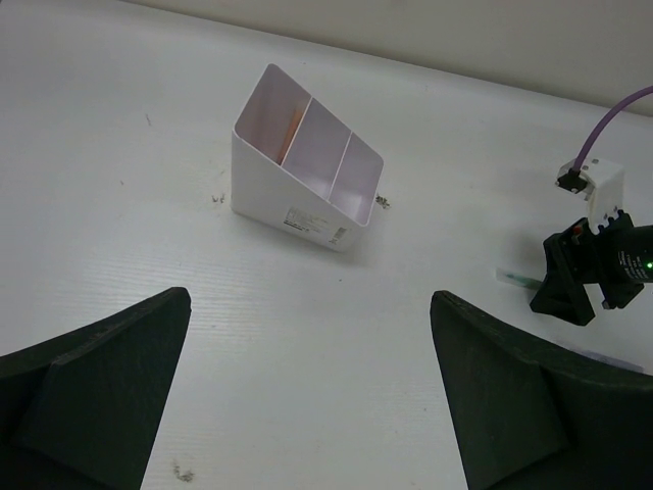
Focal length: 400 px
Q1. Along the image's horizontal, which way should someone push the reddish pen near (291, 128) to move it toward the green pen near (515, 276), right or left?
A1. Right

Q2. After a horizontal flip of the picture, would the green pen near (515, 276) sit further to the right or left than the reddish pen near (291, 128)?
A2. Left

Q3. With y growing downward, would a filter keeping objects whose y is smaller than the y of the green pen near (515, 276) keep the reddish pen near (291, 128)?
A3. Yes

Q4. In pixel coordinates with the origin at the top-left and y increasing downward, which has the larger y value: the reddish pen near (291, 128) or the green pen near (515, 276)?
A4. The green pen

